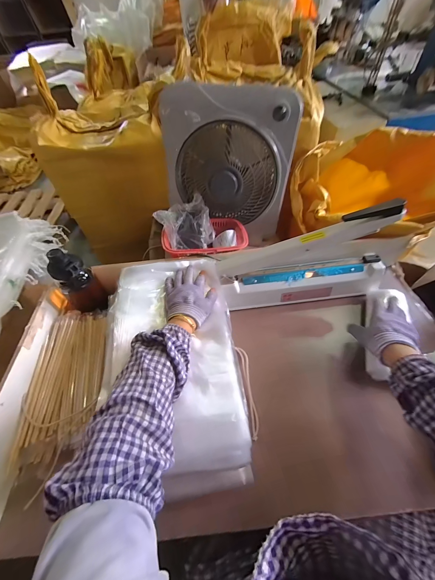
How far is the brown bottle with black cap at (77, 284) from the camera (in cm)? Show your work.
Edges: (55, 248), (96, 310)
Physical size ≈ 17.3 cm
Size in the image = sqrt((96 - 55)^2 + (310 - 248)^2) = 74 px
Focal length ≈ 240 px
Depth = focal length * physical size / size in the image = 240 * 17.3 / 74 = 56.1 cm
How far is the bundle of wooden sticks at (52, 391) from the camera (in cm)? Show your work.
Edges: (86, 313), (42, 467)
Physical size ≈ 33.6 cm
Size in the image = sqrt((86 - 42)^2 + (467 - 313)^2) = 160 px
Depth = focal length * physical size / size in the image = 240 * 33.6 / 160 = 50.4 cm
